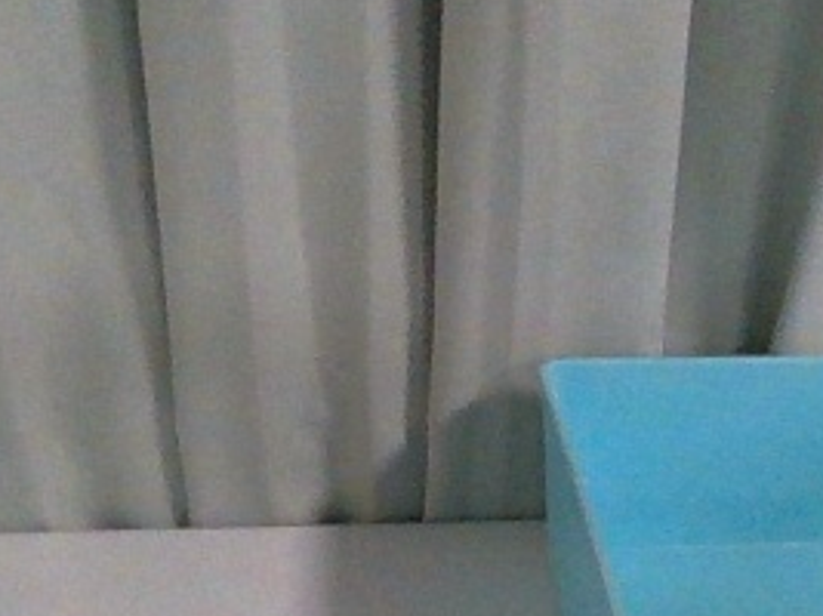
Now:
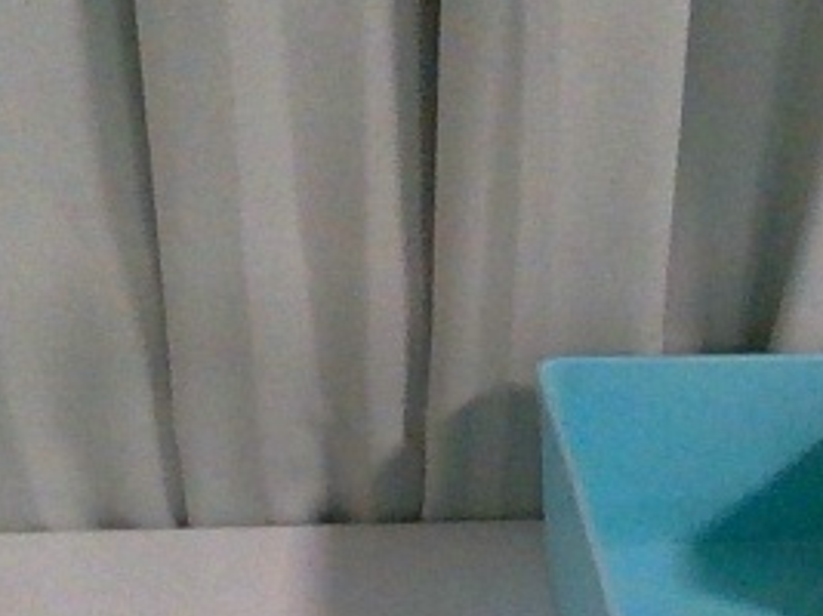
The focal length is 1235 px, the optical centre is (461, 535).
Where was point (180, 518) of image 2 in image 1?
[182, 519]
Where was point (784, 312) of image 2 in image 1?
[786, 314]
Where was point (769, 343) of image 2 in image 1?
[771, 344]
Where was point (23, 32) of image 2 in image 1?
[25, 33]
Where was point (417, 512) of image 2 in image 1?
[419, 513]
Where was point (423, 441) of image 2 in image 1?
[425, 442]
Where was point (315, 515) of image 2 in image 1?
[318, 516]
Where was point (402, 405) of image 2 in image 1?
[403, 405]
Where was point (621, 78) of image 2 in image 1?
[622, 79]
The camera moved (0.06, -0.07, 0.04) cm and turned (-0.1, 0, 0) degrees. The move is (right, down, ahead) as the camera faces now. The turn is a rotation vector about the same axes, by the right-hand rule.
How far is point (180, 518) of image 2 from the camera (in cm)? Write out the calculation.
Match in image 1: (182, 519)
Lens distortion: small
Without the rotation = (182, 519) rotated by (0.1, 0, 0) degrees = (182, 517)
Parallax in x = 182 - 180 = 2 px, too small to triangulate
Depth ≈ 63.6 cm
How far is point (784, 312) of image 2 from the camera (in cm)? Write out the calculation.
Match in image 1: (786, 314)
Lens distortion: small
Without the rotation = (786, 314) rotated by (0.1, 0, 0) degrees = (786, 312)
Parallax in x = 786 - 784 = 2 px, too small to triangulate
Depth ≈ 59.3 cm
